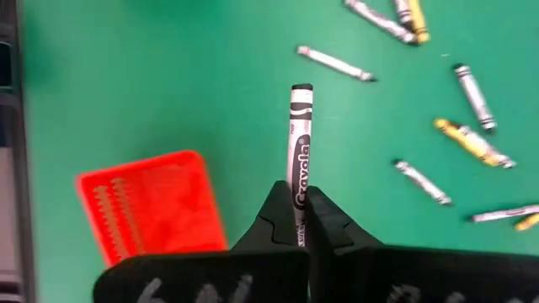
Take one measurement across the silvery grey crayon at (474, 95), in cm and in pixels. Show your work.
Actual size ≈ 8.3 cm
Opposite edges: (458, 63), (492, 130)
Size in the image = √((492 - 458)² + (130 - 63)²) = 75 px
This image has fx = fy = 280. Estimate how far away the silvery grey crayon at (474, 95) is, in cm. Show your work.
Distance from the camera = focal length · actual size / size in the image = 280 · 8.3 / 75 = 31.0 cm
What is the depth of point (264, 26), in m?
0.276
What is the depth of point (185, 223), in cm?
29.9
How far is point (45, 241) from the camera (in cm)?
29.4
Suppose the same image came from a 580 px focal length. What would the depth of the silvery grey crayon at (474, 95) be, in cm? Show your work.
Distance from the camera = focal length · actual size / size in the image = 580 · 8.3 / 75 = 64.2 cm
